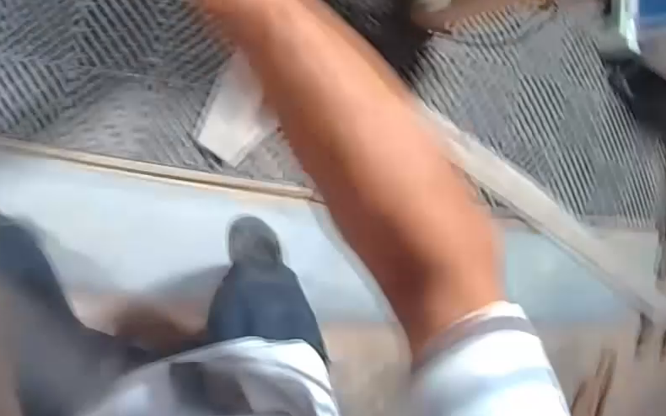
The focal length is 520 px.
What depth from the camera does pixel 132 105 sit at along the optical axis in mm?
1118

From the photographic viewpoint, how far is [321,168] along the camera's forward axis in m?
0.26

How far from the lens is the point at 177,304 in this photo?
91.3cm

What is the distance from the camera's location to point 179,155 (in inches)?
46.50

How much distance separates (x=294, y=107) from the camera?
0.802ft

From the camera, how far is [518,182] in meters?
1.45

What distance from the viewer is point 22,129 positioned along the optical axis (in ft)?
3.42

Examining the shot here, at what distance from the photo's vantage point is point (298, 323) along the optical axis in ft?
2.19

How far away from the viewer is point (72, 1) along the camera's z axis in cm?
101.5
